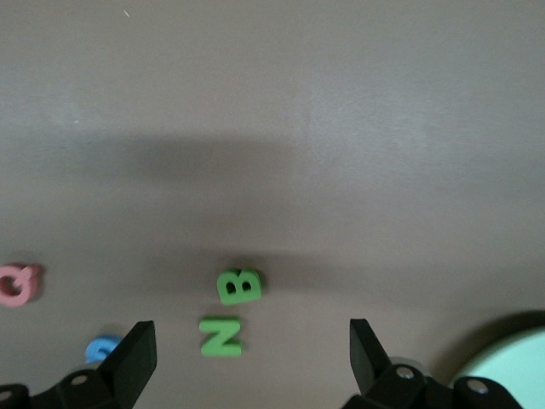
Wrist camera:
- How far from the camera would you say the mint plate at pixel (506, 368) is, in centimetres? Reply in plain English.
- The distance between the lens and the mint plate at pixel (506, 368) is 25.5 cm.
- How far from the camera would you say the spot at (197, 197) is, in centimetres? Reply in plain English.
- The distance between the lens and the spot at (197, 197) is 24.0 cm.
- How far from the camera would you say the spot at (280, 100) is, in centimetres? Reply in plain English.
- The distance between the lens and the spot at (280, 100) is 22.6 cm.
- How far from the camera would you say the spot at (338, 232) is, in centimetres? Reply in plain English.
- The distance between the lens and the spot at (338, 232) is 24.3 cm.
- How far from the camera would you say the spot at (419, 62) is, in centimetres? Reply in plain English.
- The distance between the lens and the spot at (419, 62) is 21.9 cm.
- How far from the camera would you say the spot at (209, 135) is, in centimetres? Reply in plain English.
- The distance between the lens and the spot at (209, 135) is 23.2 cm.
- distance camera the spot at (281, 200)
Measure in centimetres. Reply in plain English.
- The camera is separated from the spot at (281, 200) by 23.9 cm.
